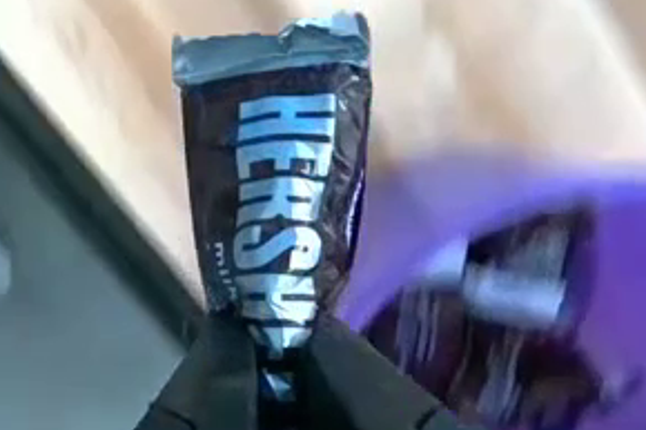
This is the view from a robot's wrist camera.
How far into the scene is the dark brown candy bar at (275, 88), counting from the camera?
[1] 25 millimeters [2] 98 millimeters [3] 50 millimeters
[2]
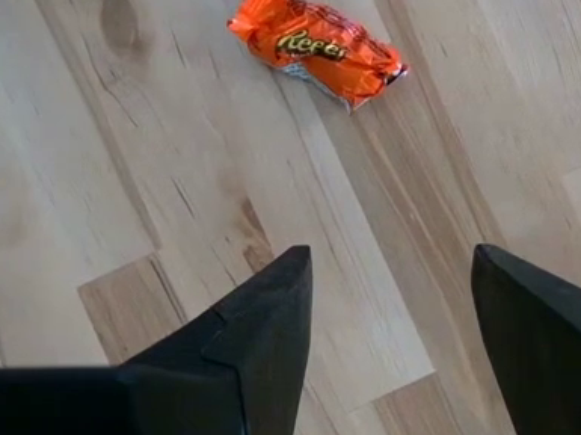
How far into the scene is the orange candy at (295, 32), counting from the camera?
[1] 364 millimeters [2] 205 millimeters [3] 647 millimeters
[2]
